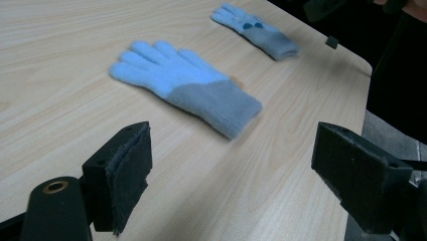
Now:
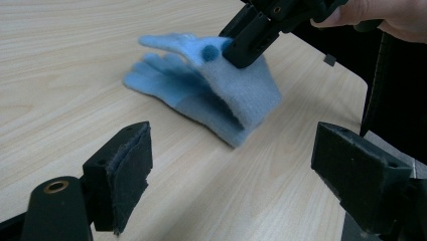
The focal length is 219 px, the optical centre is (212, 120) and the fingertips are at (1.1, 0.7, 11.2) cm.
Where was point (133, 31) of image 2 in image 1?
[120, 18]
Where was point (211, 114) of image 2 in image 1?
[206, 105]
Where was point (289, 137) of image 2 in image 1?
[289, 125]
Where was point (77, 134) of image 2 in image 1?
[59, 131]
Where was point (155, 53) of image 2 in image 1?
[144, 41]
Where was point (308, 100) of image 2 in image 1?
[309, 86]
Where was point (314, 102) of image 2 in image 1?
[316, 88]
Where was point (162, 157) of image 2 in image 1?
[153, 152]
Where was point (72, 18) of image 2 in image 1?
[52, 6]
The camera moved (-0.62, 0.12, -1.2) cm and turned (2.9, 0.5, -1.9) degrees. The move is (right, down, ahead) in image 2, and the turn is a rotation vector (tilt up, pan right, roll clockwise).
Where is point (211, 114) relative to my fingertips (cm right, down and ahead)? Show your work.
Match in image 1: (206, 105)
Lens distortion: small
With the camera's turn undone = (206, 105) rotated by (-2.9, -0.5, 1.9) degrees = (204, 116)
Shift in x = 204 - 211 = -7 px, too small to triangulate
Depth: about 18.6 cm
Right of the camera = (x - centre x) * depth / focal length = (211 - 212) * 18.6 / 219 = -0.1 cm
Down from the camera = (y - centre y) * depth / focal length = (114 - 120) * 18.6 / 219 = -0.5 cm
Offset = (right, down, depth) - fingertips = (-0.1, -0.5, 18.6) - (1.1, 0.7, 11.2) = (-1.2, -1.2, 7.4) cm
Would closing now pinch that exact spot? no
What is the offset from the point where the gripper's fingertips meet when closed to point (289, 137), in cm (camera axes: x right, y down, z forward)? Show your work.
Match in image 1: (289, 125)
Lens distortion: small
With the camera's turn undone = (289, 125) rotated by (-2.9, -0.5, 1.9) degrees = (287, 139)
Shift in x = 287 - 289 = -2 px, too small to triangulate
Depth: about 22.7 cm
Right of the camera = (x - centre x) * depth / focal length = (289 - 212) * 22.7 / 219 = 8.0 cm
Down from the camera = (y - centre y) * depth / focal length = (137 - 120) * 22.7 / 219 = 1.8 cm
Offset = (right, down, depth) - fingertips = (8.0, 1.8, 22.7) - (1.1, 0.7, 11.2) = (6.9, 1.1, 11.5) cm
Would closing now pinch that exact spot? no
